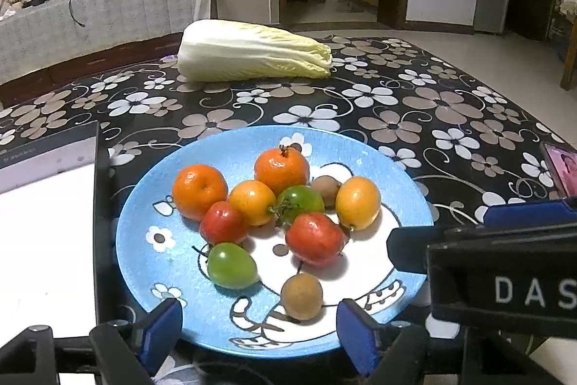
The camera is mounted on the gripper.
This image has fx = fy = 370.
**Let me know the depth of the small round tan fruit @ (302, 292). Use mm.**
Estimated at 192 millimeters.

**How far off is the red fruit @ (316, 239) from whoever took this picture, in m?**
About 0.211 meters.

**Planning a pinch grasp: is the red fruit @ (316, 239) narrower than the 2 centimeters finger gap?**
no

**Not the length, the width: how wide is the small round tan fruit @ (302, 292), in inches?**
Something like 0.9 inches.

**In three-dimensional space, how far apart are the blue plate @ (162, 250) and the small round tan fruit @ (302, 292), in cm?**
The distance is about 10.1 centimeters.

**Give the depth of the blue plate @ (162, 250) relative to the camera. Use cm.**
That's 23.7 centimeters.

